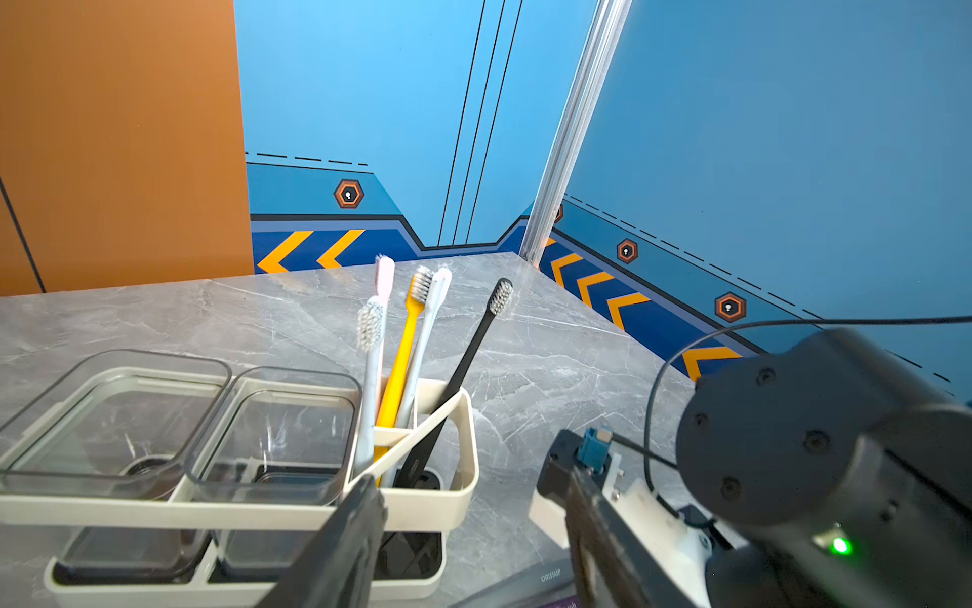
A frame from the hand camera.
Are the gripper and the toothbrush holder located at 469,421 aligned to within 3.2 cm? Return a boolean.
false
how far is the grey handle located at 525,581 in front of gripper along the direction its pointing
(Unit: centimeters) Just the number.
7.7
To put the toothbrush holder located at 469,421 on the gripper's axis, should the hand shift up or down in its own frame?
down
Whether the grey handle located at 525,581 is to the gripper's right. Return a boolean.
true
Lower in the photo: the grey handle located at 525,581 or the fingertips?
the grey handle located at 525,581
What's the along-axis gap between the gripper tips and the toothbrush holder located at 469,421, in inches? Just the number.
4.1
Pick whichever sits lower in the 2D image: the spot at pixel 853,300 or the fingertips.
the fingertips
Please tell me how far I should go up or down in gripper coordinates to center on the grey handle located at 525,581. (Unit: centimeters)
20.8 down
